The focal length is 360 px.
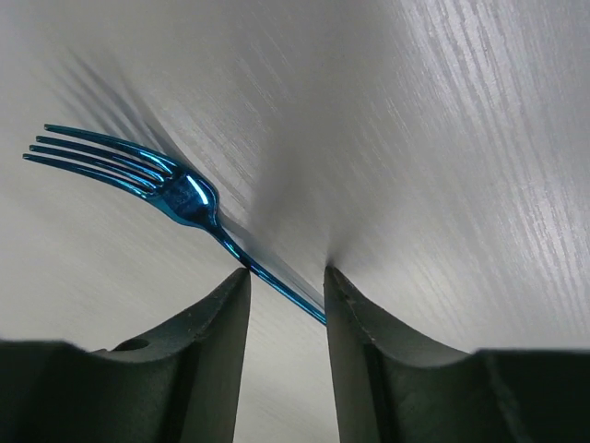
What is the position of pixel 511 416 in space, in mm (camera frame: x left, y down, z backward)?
(-19, 17, -31)

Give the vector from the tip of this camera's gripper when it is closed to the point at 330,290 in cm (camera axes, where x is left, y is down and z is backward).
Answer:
(-1.6, 0.3, 2.3)

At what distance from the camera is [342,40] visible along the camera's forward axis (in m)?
0.09

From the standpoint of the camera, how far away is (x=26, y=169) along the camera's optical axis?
13.2 centimetres

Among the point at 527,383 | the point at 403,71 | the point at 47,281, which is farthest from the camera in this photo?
the point at 47,281

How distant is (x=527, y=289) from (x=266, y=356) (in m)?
0.13

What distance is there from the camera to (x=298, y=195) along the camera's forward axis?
125 mm

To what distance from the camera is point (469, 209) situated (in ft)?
0.40

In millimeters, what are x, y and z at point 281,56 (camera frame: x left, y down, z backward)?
(4, -45, -96)

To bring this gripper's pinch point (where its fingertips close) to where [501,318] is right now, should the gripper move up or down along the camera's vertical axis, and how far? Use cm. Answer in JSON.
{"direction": "down", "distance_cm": 2.1}

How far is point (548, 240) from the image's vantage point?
0.13m

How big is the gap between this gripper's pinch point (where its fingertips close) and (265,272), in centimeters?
1.0

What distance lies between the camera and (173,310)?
0.18 meters

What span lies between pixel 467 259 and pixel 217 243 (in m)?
0.10

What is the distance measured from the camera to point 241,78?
0.331ft

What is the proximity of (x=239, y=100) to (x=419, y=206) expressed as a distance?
6.8cm

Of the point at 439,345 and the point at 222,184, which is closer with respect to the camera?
the point at 439,345

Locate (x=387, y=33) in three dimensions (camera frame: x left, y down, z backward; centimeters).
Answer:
(-2.3, -4.8, -8.9)

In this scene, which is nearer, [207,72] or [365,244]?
[207,72]

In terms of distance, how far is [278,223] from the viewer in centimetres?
13.5

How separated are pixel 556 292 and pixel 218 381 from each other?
0.444 ft

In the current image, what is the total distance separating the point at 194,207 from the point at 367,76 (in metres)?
0.07

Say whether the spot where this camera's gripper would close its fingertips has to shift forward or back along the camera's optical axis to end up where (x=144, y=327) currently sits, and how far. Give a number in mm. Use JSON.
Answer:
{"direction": "forward", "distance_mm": 46}

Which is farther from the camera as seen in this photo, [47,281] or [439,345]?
[47,281]

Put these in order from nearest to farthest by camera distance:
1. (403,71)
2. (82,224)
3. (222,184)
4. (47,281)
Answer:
1. (403,71)
2. (222,184)
3. (82,224)
4. (47,281)

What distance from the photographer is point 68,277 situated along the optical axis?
0.567ft

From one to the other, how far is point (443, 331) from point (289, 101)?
0.13m
